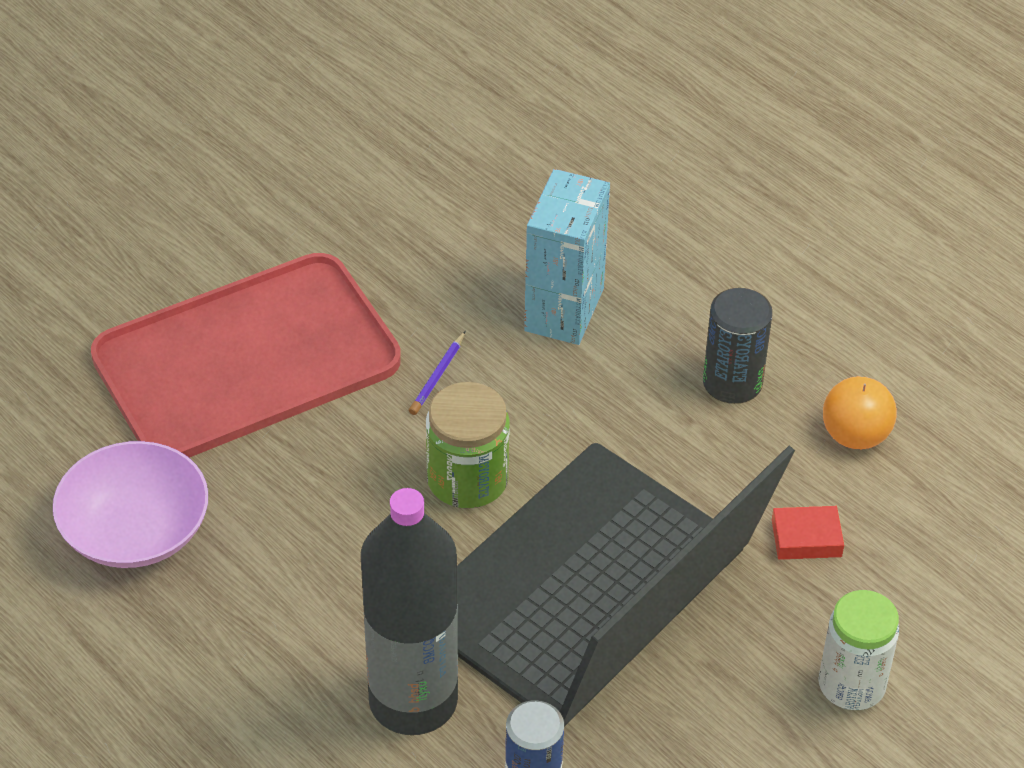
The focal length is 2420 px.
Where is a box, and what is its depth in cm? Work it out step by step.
Position in the image: (566, 256)
Edges: (560, 339), (570, 173)
Span in pixels = √((570 - 560)² + (339 - 173)²) = 166 px
Real span ≈ 19.0 cm
Distance = focal length · real span / span in pixels = 2420 · 19.0 / 166 = 277.0 cm
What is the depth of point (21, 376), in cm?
265.2
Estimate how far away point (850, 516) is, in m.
2.539
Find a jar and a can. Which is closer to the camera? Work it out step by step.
Jar: at (859, 650), depth ≈ 230.3 cm
Can: at (737, 345), depth ≈ 256.3 cm
Compare the depths: 230.3 < 256.3
Closer to the camera: jar
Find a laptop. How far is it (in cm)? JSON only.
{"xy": [592, 572], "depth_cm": 247.0}
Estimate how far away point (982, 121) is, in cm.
294.2
